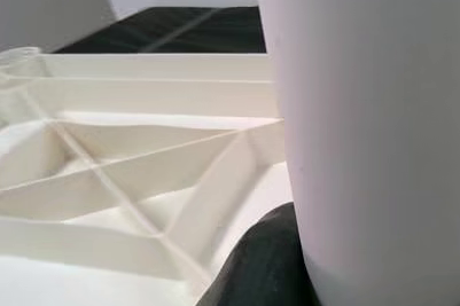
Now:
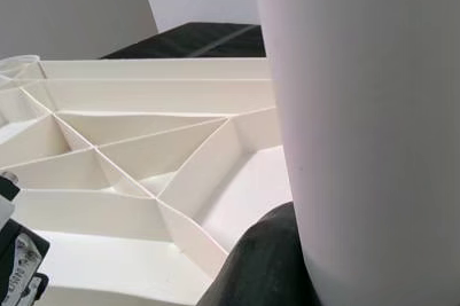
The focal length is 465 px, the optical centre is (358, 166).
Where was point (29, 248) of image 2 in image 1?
moved
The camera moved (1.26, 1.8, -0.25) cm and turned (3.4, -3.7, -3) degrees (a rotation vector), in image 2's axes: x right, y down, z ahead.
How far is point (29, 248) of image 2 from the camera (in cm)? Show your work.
In image 1: it moved, so can't triangulate
Estimated depth ≈ 15.5 cm
